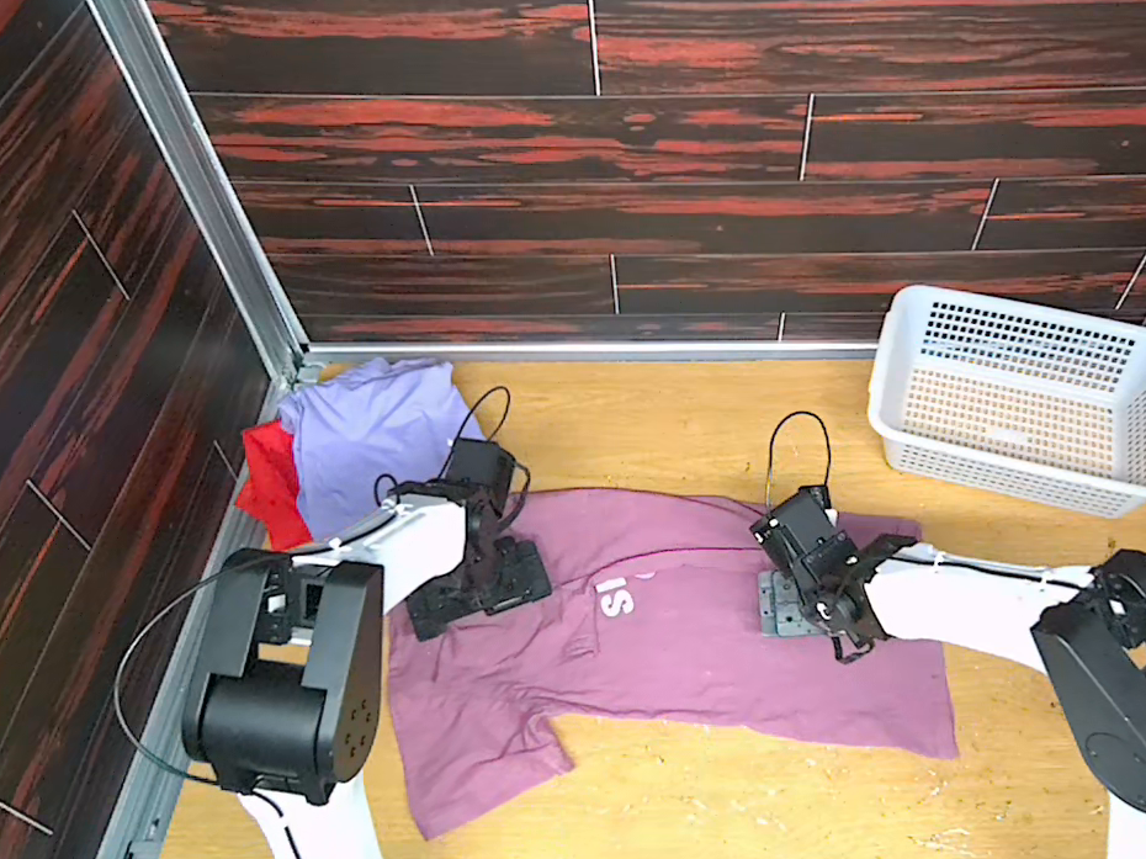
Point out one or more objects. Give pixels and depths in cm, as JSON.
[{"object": "white perforated plastic basket", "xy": [1052, 407], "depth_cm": 115.9}]
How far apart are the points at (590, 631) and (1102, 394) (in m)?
0.720
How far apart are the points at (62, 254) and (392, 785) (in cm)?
58.0
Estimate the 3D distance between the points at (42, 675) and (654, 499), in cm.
60.9
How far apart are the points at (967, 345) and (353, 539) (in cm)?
85.4
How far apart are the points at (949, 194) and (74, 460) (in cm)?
96.1
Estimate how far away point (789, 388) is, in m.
1.204
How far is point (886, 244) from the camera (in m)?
1.119
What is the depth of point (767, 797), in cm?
86.2
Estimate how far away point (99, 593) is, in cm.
87.1
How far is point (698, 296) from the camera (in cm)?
118.0
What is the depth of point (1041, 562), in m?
1.022
